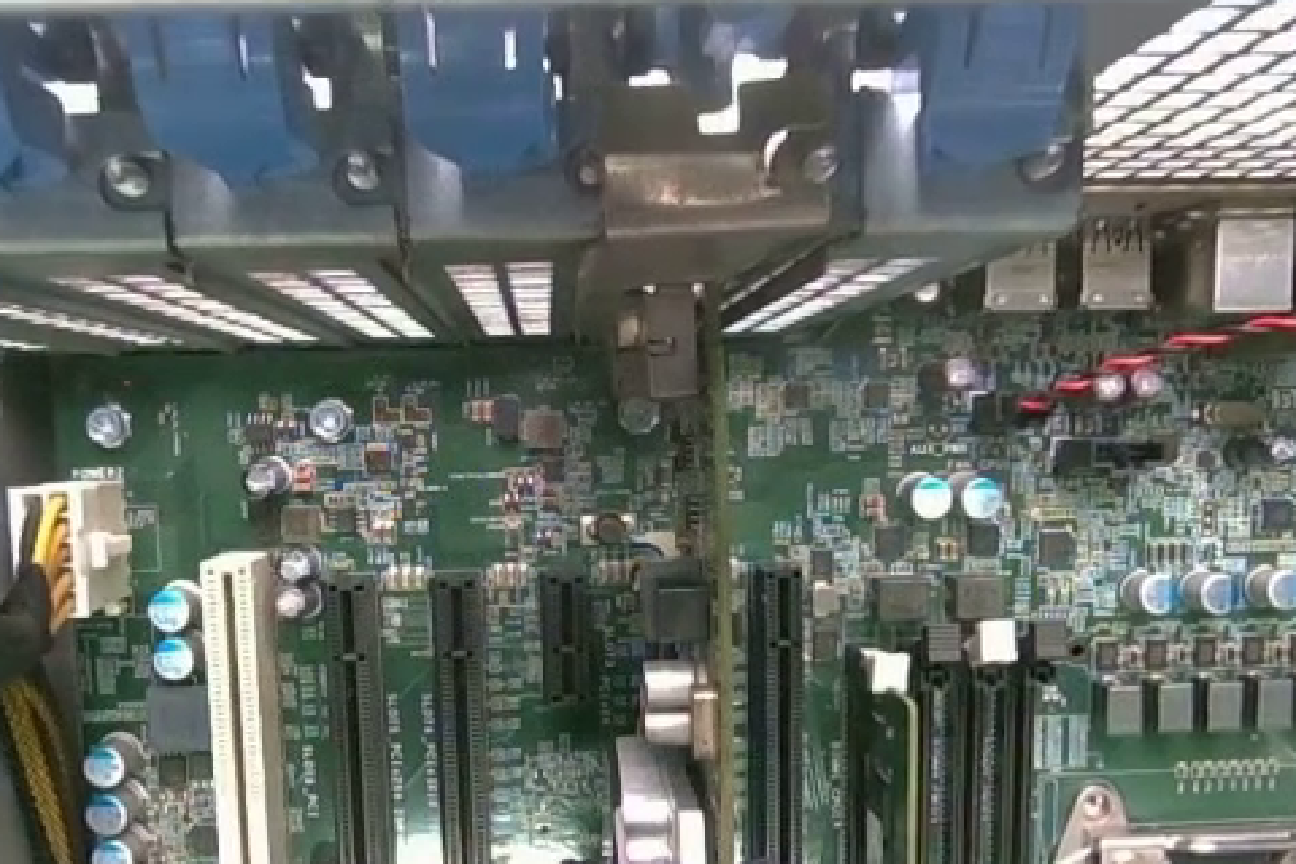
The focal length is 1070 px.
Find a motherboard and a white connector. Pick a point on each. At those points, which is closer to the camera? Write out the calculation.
Motherboard: pixel (1089, 600), depth ~ 21.5 cm
White connector: pixel (101, 538), depth ~ 18.9 cm
Comparison: 18.9 < 21.5
Closer to the camera: white connector
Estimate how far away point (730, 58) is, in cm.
9.4
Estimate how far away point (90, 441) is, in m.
0.20
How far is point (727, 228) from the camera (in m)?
0.10
